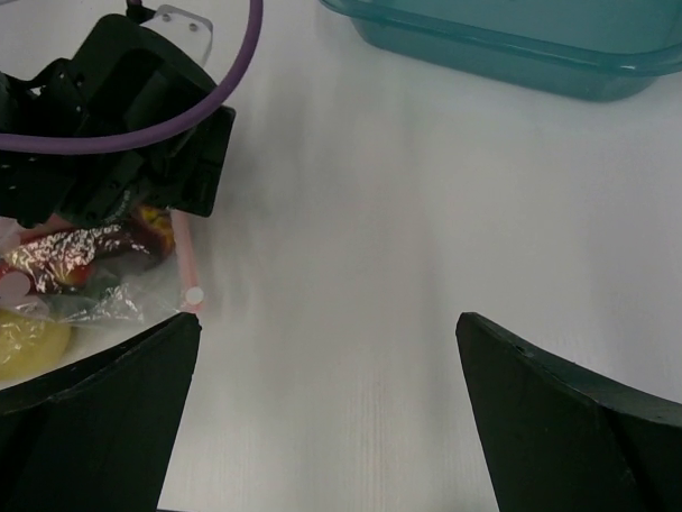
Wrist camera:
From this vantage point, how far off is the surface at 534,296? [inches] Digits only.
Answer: 14.3
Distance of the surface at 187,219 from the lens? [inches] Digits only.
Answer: 18.8
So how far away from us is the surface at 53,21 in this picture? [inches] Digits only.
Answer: 25.9
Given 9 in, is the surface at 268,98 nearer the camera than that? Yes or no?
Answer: No
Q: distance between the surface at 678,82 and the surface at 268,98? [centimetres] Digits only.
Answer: 39.4
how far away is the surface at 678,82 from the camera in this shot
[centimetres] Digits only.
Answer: 38.1
